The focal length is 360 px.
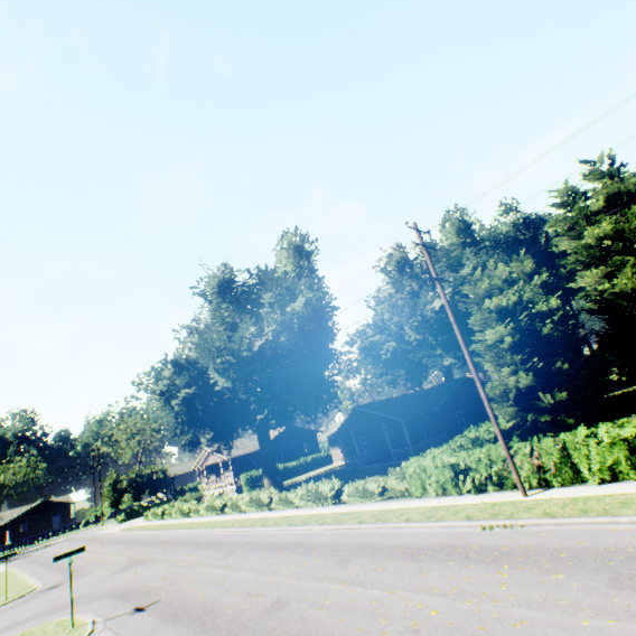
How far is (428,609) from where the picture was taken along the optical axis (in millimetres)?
7863

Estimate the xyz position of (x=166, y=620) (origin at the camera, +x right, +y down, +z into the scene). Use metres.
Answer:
(-4.80, 9.60, 11.47)

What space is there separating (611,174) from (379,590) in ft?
156

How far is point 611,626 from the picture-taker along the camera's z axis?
5.88m

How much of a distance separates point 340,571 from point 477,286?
21483 millimetres

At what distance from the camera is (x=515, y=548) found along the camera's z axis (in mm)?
9580

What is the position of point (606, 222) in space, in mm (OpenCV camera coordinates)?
(29979, -9913, 36884)

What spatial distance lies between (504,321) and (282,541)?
20.5m

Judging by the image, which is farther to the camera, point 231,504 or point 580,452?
point 231,504

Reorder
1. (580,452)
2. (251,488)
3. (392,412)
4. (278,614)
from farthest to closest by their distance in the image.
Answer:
(251,488) > (392,412) > (580,452) > (278,614)

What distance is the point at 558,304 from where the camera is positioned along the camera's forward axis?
1377 inches

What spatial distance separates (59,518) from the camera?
2758 inches

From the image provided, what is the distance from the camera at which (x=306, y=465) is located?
1911 inches

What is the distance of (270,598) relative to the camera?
10.9 meters

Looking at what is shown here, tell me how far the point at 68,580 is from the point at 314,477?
23.0 m

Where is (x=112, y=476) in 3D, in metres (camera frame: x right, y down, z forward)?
(-31.72, 24.53, 55.86)

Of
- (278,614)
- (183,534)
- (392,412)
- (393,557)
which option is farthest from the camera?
(392,412)

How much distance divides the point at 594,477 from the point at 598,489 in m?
0.57

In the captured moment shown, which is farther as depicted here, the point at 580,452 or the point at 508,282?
the point at 508,282

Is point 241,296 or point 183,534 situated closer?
point 183,534

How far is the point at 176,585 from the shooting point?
1500 cm

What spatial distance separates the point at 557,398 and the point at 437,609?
19.6 metres

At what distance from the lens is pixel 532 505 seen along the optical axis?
12.0 m
